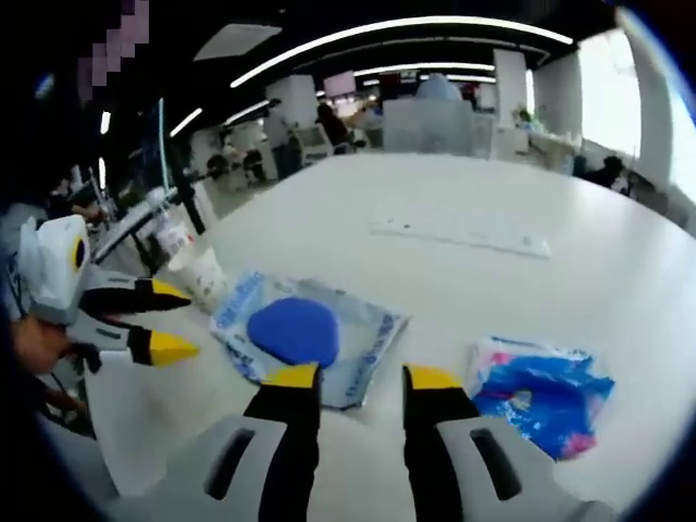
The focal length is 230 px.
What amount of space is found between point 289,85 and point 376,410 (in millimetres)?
5942

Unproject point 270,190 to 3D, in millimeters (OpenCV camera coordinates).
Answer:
(-285, -240, 684)

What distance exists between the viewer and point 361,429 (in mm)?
145

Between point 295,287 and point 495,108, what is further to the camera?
point 495,108

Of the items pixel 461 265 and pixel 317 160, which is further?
pixel 317 160

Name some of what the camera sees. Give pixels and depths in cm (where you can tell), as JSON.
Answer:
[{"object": "blue packet", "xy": [541, 386]}, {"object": "power strip", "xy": [457, 232], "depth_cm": 33.3}, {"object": "cup", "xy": [202, 271], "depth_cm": 24.0}, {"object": "package", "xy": [369, 328], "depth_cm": 21.1}]

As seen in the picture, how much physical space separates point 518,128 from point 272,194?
119.31 inches

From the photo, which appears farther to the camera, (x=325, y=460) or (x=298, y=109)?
(x=298, y=109)

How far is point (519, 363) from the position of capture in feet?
0.43

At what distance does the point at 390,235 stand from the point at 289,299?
0.18 metres

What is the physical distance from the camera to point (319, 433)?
0.475 feet

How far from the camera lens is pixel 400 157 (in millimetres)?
777

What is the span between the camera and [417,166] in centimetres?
64.7

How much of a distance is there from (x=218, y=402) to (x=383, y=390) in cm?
16.2

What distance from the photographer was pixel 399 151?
3.381 ft

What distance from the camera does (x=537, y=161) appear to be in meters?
3.12

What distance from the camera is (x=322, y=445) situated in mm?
136

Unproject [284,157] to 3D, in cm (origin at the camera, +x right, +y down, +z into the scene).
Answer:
(-105.7, -154.5, 293.1)
